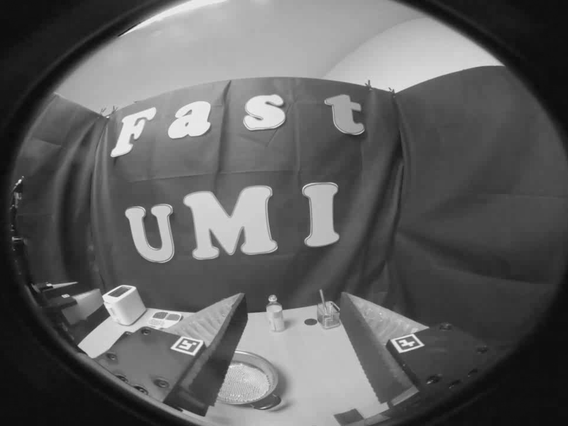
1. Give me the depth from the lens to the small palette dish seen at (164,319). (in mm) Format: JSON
{"answer_mm": 630}
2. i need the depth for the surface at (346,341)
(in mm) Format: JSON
{"answer_mm": 520}
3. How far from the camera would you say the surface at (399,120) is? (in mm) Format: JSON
{"answer_mm": 856}
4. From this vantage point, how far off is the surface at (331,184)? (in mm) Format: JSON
{"answer_mm": 834}
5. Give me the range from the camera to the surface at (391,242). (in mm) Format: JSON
{"answer_mm": 861}
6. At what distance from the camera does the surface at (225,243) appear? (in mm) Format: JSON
{"answer_mm": 764}
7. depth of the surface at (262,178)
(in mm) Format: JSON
{"answer_mm": 794}
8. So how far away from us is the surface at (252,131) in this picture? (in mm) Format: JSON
{"answer_mm": 793}
